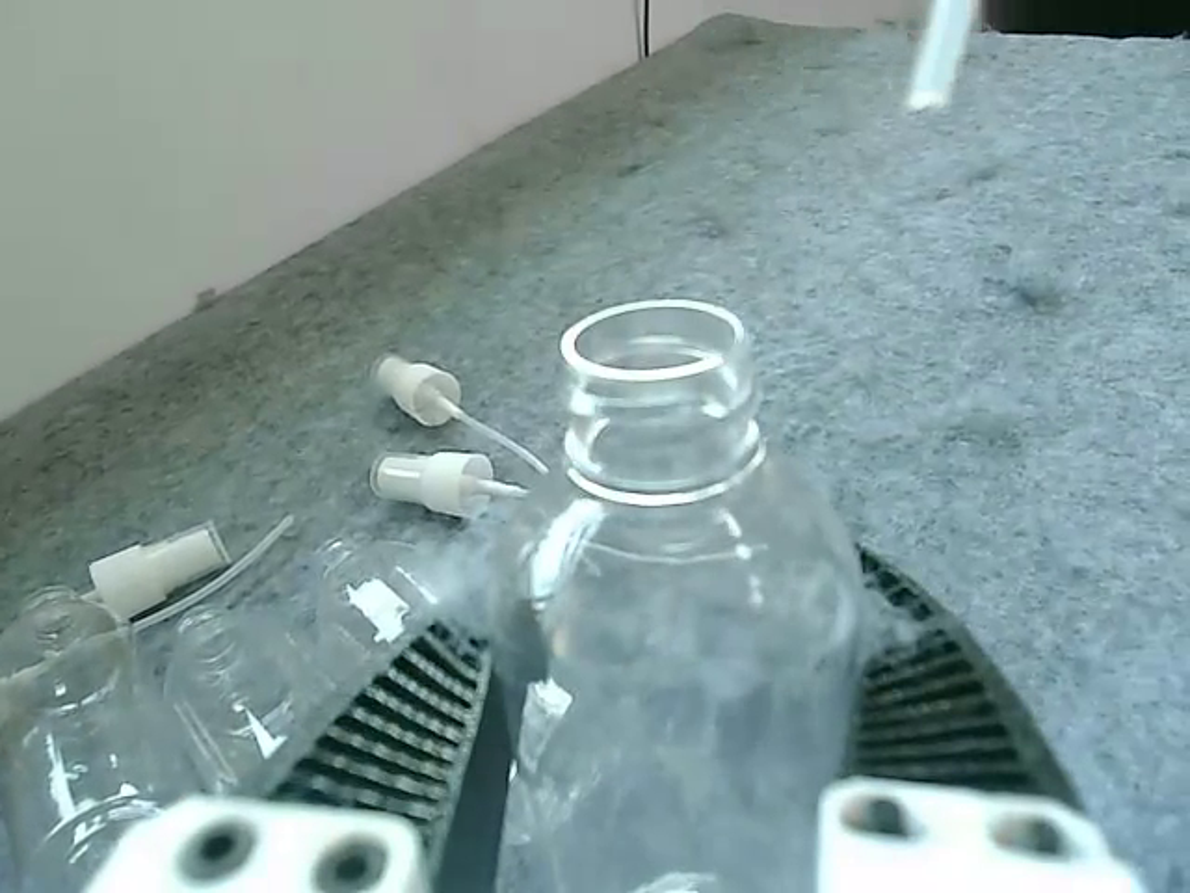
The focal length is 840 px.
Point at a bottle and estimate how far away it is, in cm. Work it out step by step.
Pixel: (679, 603)
Edge pixels: (497, 597), (863, 597)
Size in pixels = 863 - 497 = 366 px
Physical size ≈ 4.8 cm
Depth = focal length × physical size / size in pixels = 840 × 4.8 / 366 = 11.0 cm
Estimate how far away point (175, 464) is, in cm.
35.9
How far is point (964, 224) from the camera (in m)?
0.381
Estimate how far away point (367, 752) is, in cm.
9.2
